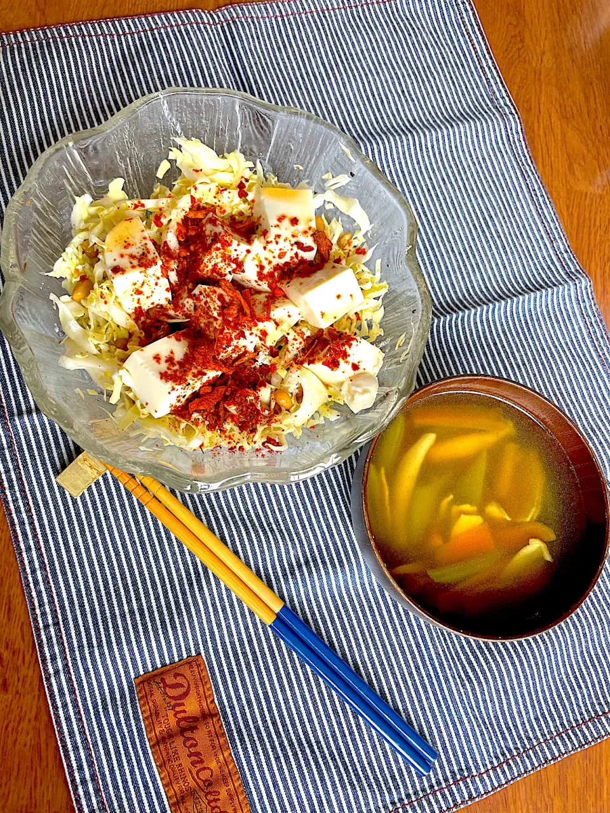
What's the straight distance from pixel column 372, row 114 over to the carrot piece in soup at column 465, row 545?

25.0 centimetres

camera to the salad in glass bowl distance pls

44.8 centimetres

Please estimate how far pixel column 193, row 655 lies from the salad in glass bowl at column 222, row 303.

18.4 centimetres

